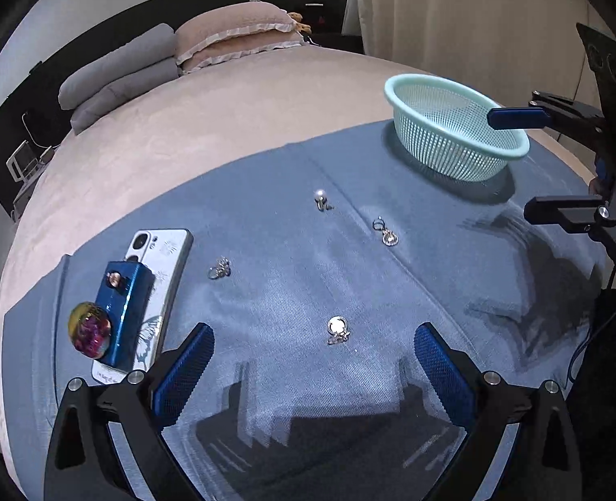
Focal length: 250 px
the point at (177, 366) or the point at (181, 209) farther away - The point at (181, 209).
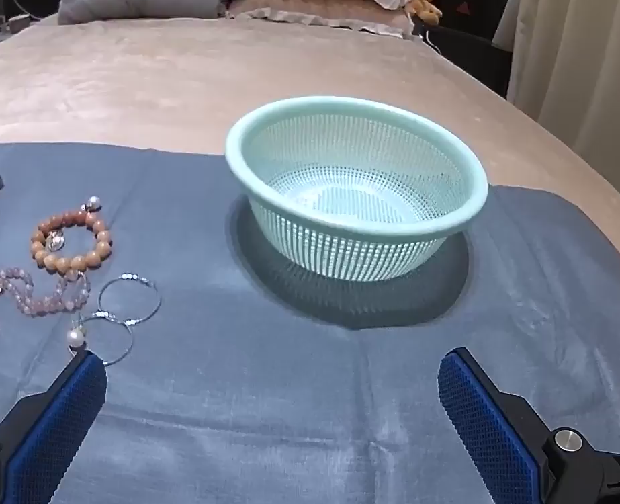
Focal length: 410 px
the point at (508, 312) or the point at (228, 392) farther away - The point at (508, 312).
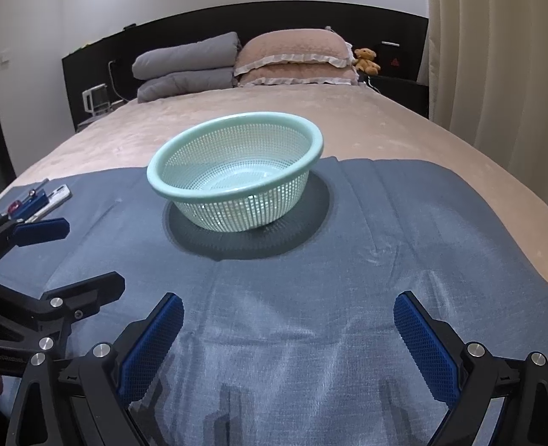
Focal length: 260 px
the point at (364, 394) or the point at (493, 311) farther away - The point at (493, 311).
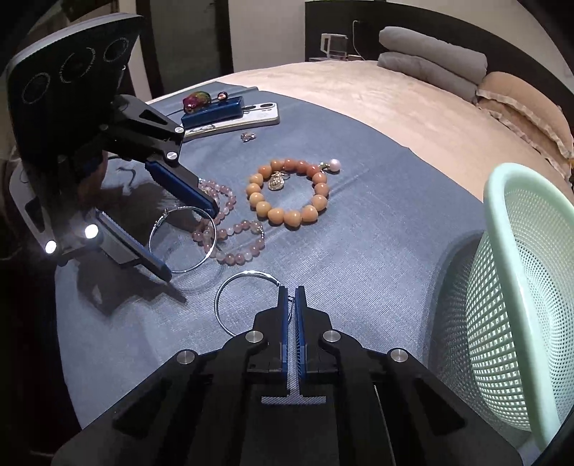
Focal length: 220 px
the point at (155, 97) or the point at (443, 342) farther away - The point at (155, 97).
